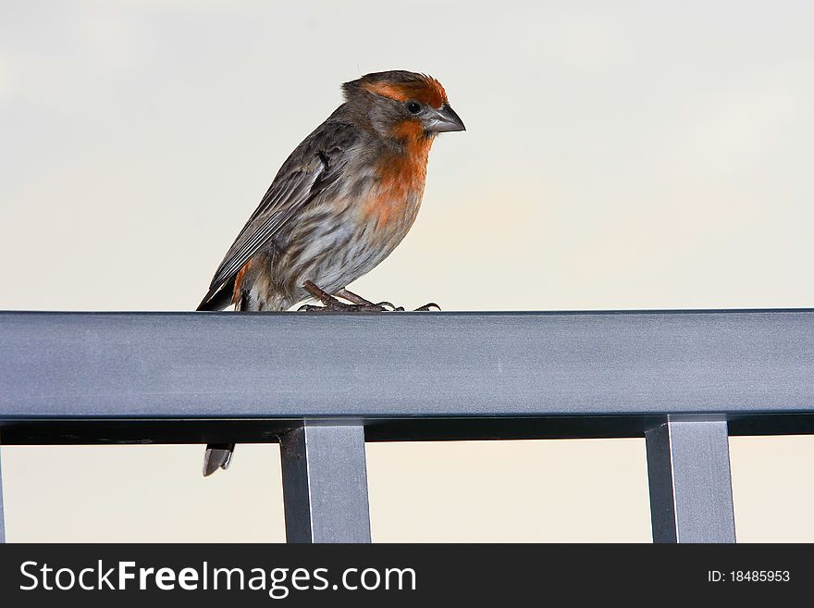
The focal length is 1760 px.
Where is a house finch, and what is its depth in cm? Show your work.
Pixel: (337, 204)
Endpoints: (203, 473), (428, 76)
Span in the image = sqrt((428 - 203)^2 + (473 - 76)^2) = 456 px
Real span ≈ 12.7 cm
Depth = focal length * real span / span in the image = 1760 * 12.7 / 456 = 49.0 cm
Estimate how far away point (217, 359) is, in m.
0.261
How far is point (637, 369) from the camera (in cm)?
26.7
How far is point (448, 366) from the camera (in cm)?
26.5
